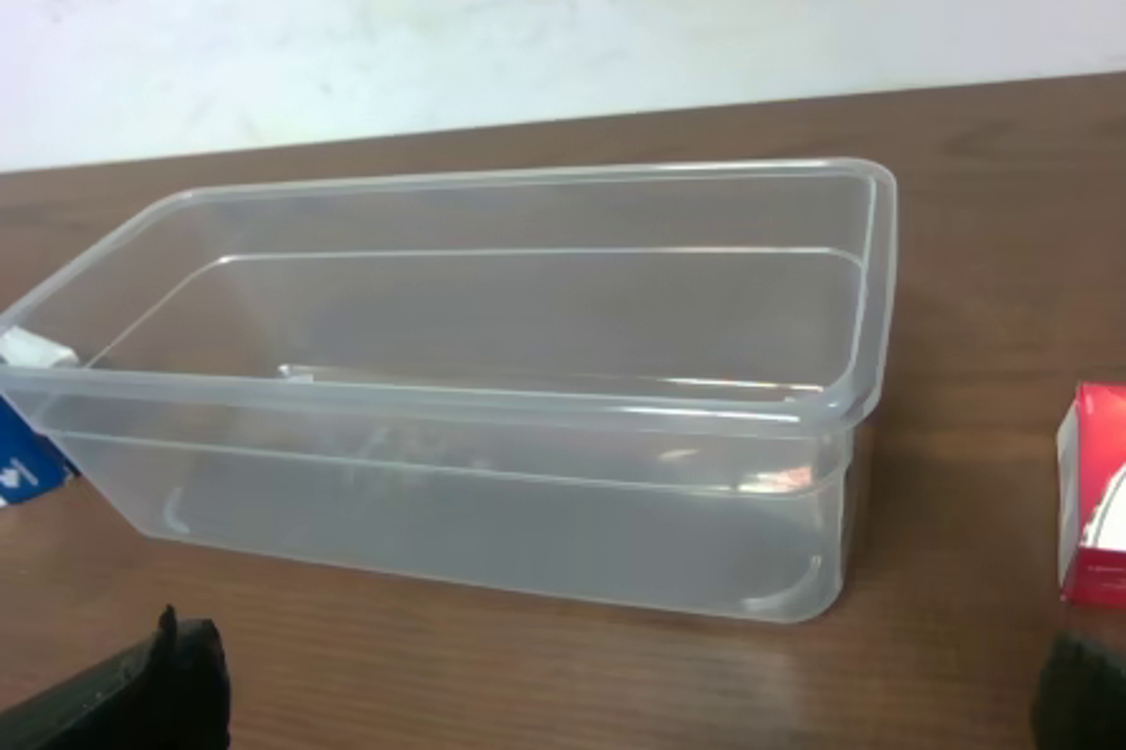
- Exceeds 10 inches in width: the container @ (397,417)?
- No.
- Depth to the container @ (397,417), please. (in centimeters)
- Approximately 22 centimeters.
